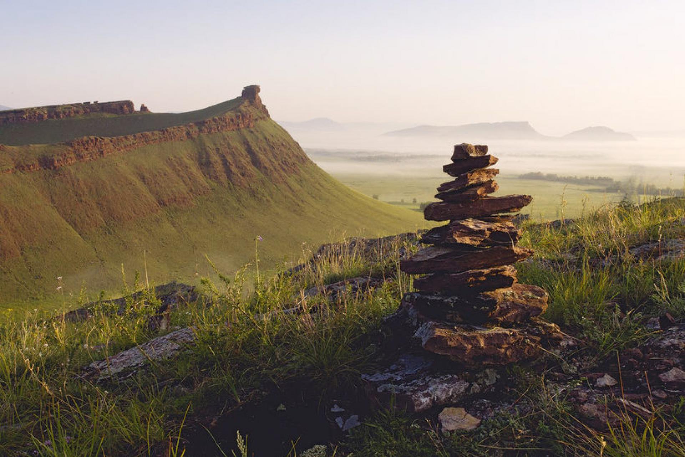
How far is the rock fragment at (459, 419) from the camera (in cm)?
355.3
